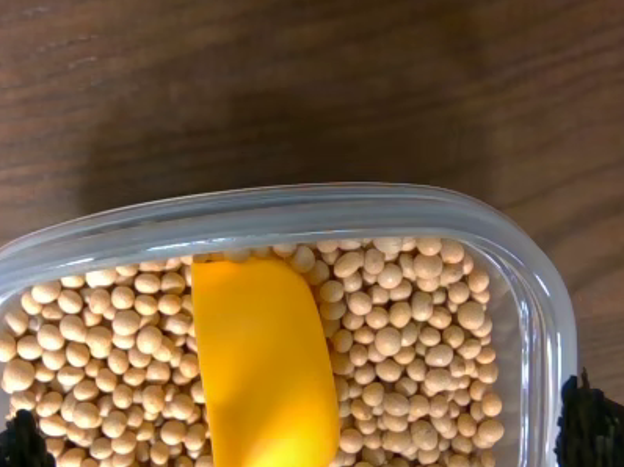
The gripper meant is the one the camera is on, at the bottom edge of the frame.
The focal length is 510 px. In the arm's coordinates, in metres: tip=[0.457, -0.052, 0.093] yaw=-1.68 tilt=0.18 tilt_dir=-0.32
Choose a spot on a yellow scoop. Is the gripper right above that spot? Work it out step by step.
Yellow scoop: pixel (262, 345)
Where the gripper would land: (282, 374)
Error right in the picture ~ -0.005 m
Error up in the picture ~ 0.007 m
Picture right, in the arm's axes = (cos(yaw), sin(yaw)) = (cos(-1.68), sin(-1.68)) = (-0.109, -0.994)
Picture up, in the arm's axes = (-sin(yaw), cos(yaw)) = (0.994, -0.109)
Move = error right * picture right + error up * picture up = -0.005 * (-0.109, -0.994) + 0.007 * (0.994, -0.109) = (0.008, 0.004) m
Target = tip + move = (0.457, -0.052) + (0.008, 0.004) = (0.465, -0.048) m
Distance to move = sqrt(0.008**2 + 0.004**2) = 0.009 m
Lined up (within 0.02 m)? 0.009 < 0.02, so yes
